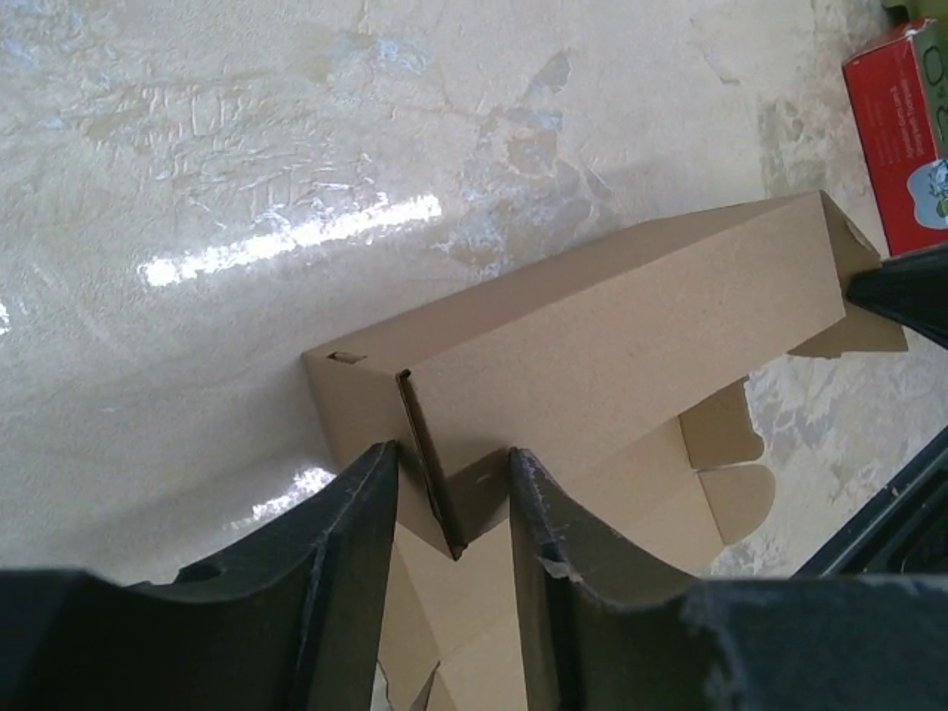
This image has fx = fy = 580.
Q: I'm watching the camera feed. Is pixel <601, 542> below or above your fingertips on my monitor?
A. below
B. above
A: A
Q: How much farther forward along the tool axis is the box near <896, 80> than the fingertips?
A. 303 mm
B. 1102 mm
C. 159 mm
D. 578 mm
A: A
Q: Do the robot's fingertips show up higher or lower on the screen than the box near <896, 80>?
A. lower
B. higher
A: A
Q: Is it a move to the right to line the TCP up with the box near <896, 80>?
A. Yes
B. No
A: A
